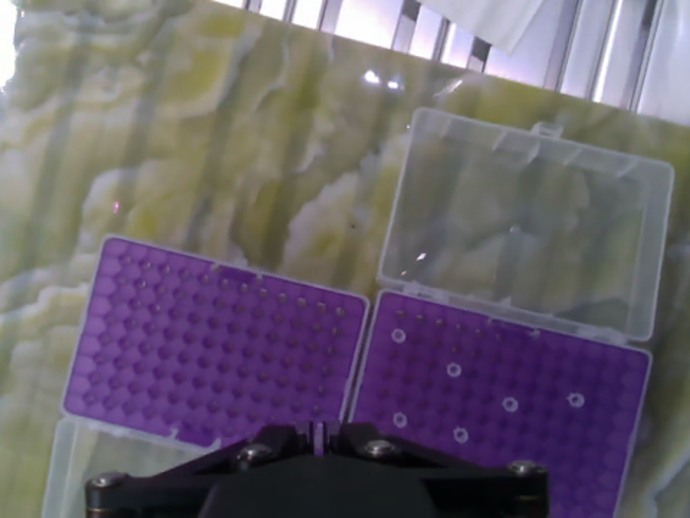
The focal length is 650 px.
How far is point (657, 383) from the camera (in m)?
0.329
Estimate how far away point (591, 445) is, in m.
0.282
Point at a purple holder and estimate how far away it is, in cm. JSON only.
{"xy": [505, 393], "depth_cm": 28.2}
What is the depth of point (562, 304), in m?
0.329
